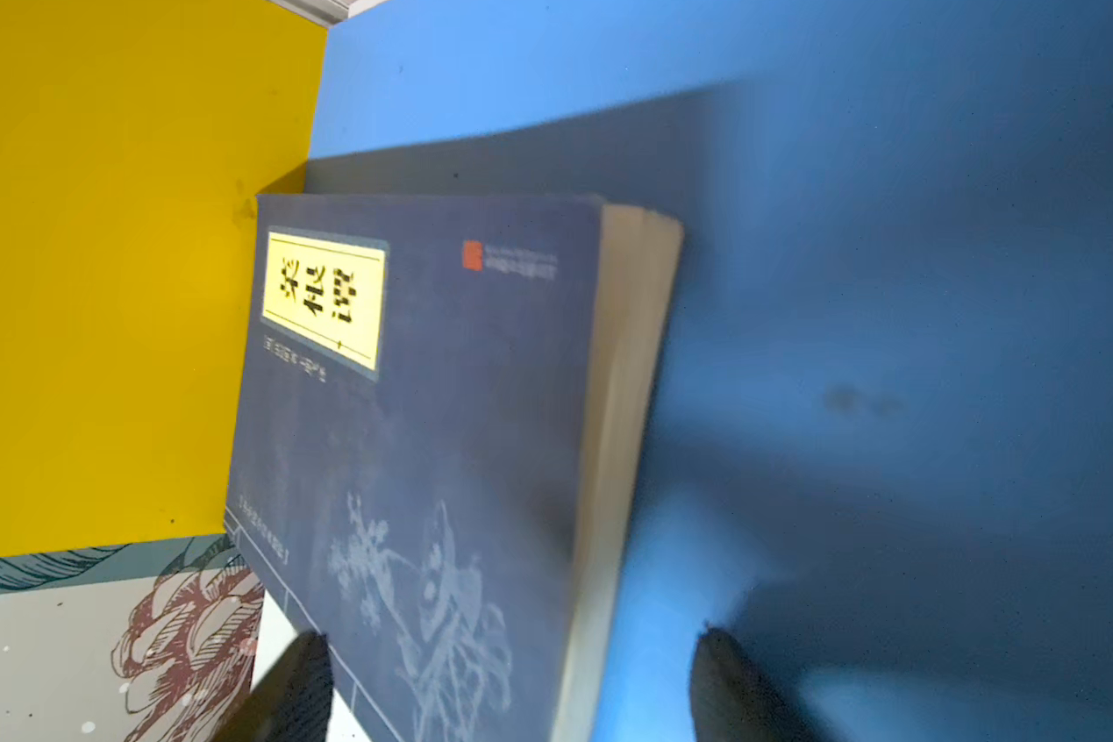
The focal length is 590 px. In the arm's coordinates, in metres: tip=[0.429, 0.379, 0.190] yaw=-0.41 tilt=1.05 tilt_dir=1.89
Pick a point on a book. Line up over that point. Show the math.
Book: at (455, 336)
Spot straight below the gripper: (582, 639)
Gap right in the picture: about -0.026 m
Gap up in the picture: about 0.055 m
Picture right, in the arm's axes = (cos(yaw), sin(yaw)) = (cos(-0.41), sin(-0.41)) = (0.917, -0.399)
Picture up, in the arm's axes = (-sin(yaw), cos(yaw)) = (0.399, 0.917)
Move = gap right * picture right + gap up * picture up = -0.026 * (0.917, -0.399) + 0.055 * (0.399, 0.917) = (-0.002, 0.061) m
New position = tip + move = (0.429, 0.379) + (-0.002, 0.061) = (0.427, 0.440) m
Distance to move = sqrt((-0.002)^2 + 0.061^2) = 0.061 m
Lined up to begin with (within 0.02 m)? 0.061 >= 0.02, so no
